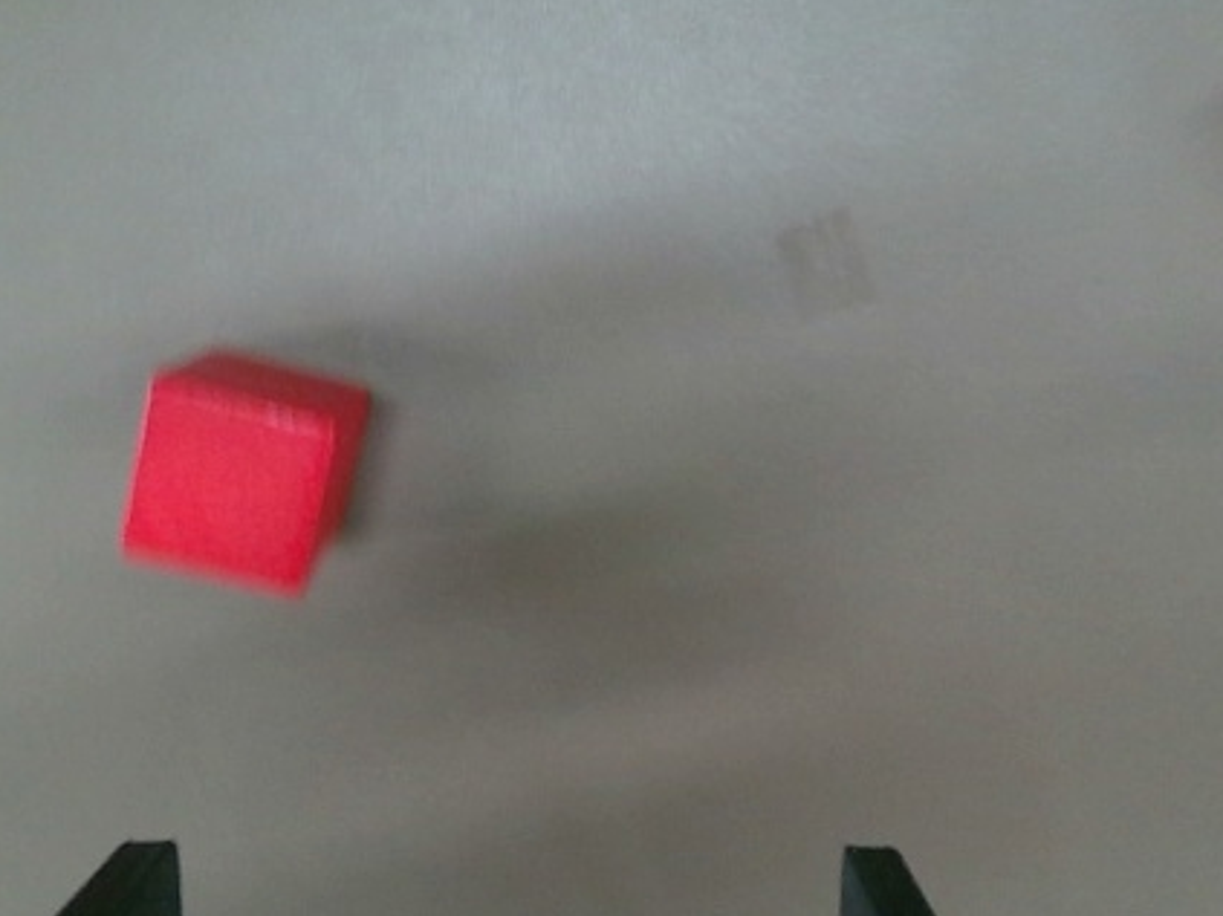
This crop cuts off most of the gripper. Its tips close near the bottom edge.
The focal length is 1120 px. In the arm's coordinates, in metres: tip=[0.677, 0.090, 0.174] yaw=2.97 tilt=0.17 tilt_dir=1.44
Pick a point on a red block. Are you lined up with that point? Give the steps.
Red block: pixel (250, 443)
Where the gripper would land: (545, 498)
Error right in the picture: about -0.074 m
Error up in the picture: about 0.031 m
Picture right, in the arm's axes = (cos(yaw), sin(yaw)) = (cos(2.97), sin(2.97)) = (-0.985, 0.171)
Picture up, in the arm's axes = (-sin(yaw), cos(yaw)) = (-0.171, -0.985)
Move = error right * picture right + error up * picture up = -0.074 * (-0.985, 0.171) + 0.031 * (-0.171, -0.985) = (0.068, -0.043) m
Target = tip + move = (0.677, 0.090) + (0.068, -0.043) = (0.745, 0.047) m
Distance to move = sqrt(0.068^2 + (-0.043)^2) = 0.080 m
Lined up (within 0.02 m)? 0.080 >= 0.02, so no
